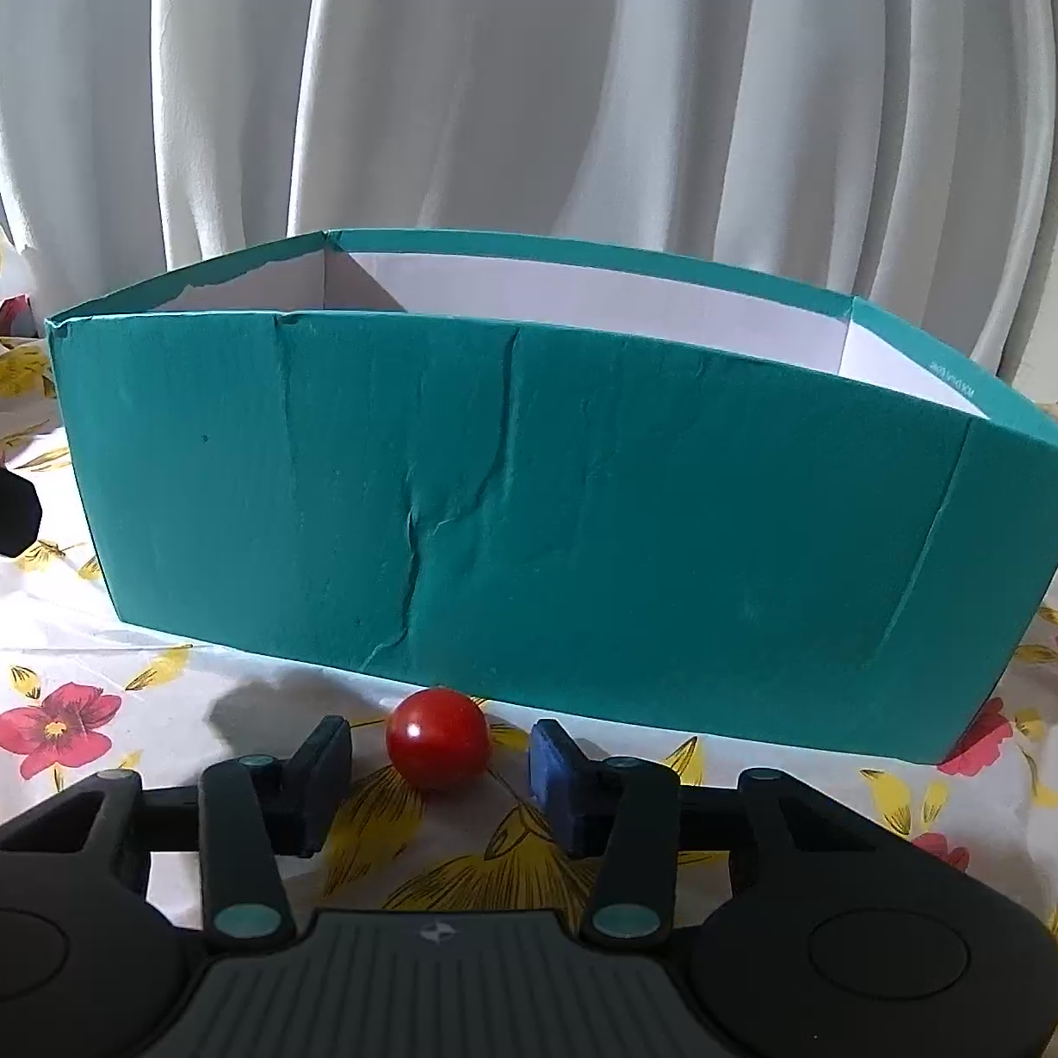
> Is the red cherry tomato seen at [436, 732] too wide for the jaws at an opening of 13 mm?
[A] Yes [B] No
A
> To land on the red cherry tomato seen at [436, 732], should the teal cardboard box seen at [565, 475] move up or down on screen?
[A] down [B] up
A
